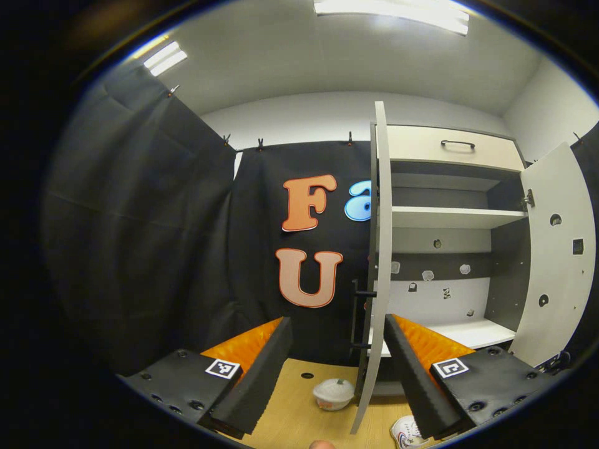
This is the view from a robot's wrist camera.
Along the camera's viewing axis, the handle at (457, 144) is 41.1 cm out.
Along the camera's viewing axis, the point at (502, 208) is 43.8 cm out.
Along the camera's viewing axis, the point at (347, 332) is 77.3 cm out.
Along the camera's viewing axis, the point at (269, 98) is 218.4 cm out.
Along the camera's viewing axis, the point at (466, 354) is 5.4 cm out.
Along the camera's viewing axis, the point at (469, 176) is 47.1 cm out.
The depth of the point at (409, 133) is 46.7 cm.
